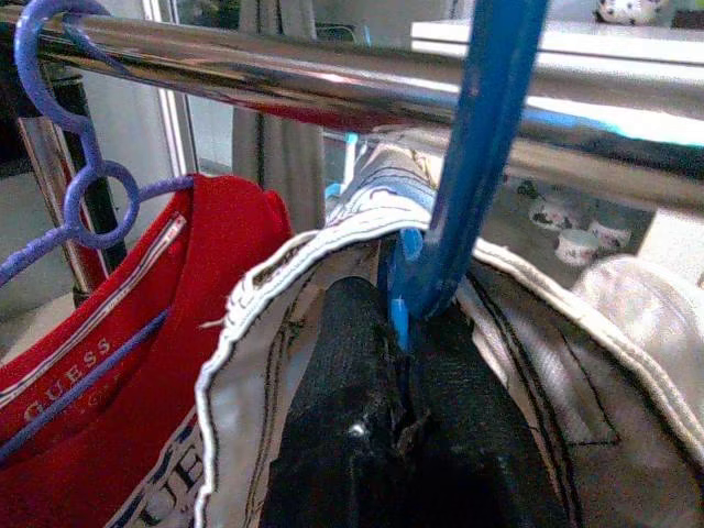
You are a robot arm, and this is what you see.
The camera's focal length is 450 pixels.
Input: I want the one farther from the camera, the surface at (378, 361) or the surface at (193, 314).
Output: The surface at (193, 314)
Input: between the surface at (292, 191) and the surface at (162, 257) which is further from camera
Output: The surface at (292, 191)
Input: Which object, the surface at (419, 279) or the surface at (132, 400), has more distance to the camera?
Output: The surface at (132, 400)
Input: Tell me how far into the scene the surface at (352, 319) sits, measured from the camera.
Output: 7.3 cm
